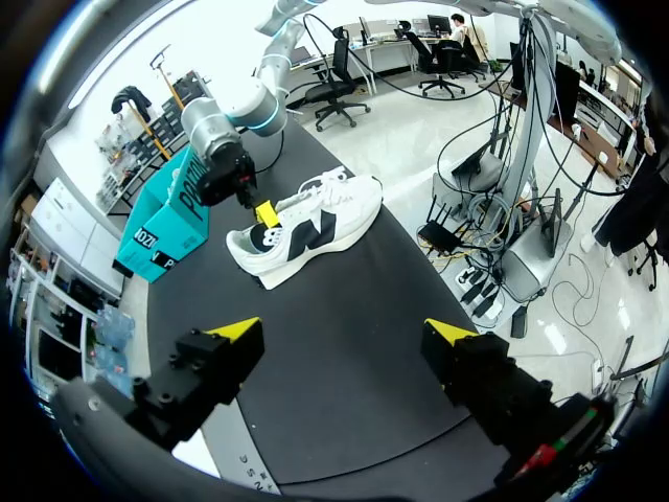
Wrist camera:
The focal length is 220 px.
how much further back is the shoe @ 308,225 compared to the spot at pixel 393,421 approximately 12.6 centimetres
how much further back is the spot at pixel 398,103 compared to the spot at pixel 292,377 approximately 193.7 centimetres
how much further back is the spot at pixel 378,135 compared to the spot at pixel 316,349 approximately 159.5 centimetres
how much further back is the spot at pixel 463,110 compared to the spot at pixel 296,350 approximately 158.0 centimetres
